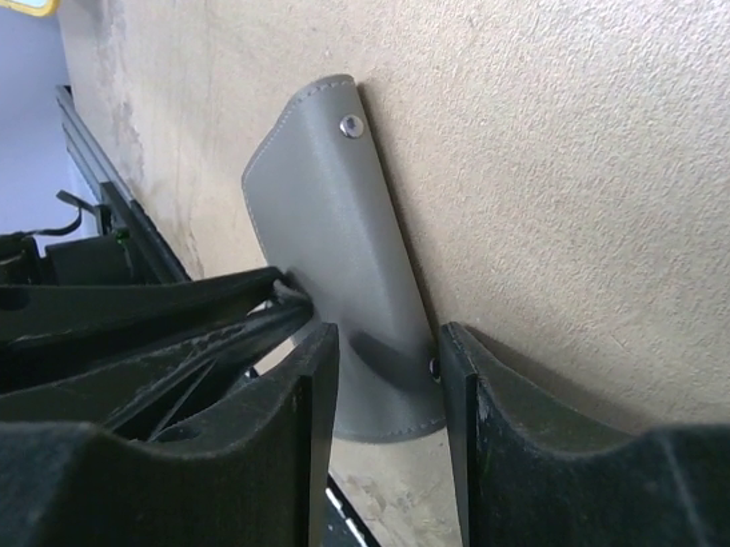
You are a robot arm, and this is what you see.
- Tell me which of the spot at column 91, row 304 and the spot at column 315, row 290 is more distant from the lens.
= spot at column 315, row 290
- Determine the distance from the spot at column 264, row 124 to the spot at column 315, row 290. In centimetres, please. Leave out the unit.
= 8.3
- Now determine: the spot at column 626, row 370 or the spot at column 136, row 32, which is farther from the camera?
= spot at column 136, row 32
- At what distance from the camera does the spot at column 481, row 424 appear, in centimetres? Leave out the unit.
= 8.4
